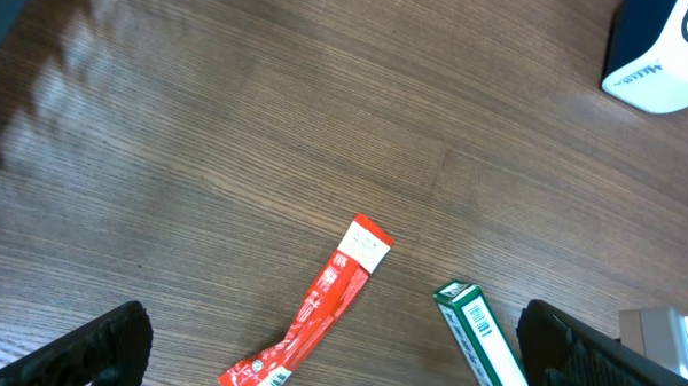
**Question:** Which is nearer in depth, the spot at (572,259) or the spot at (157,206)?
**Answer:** the spot at (157,206)

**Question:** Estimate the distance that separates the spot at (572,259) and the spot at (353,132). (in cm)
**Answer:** 22.6 centimeters

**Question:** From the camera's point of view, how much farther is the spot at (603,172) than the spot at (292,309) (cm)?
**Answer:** 9.4 centimeters

